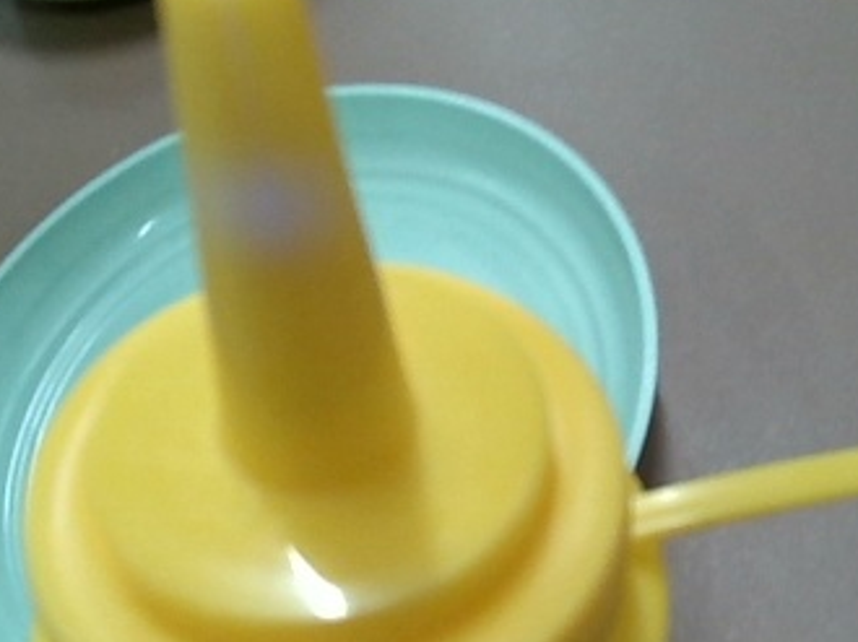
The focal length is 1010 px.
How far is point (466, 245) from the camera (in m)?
0.275
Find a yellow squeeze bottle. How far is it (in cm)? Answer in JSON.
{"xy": [352, 601], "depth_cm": 6.8}
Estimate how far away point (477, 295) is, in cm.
8.3
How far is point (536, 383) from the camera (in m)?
0.079
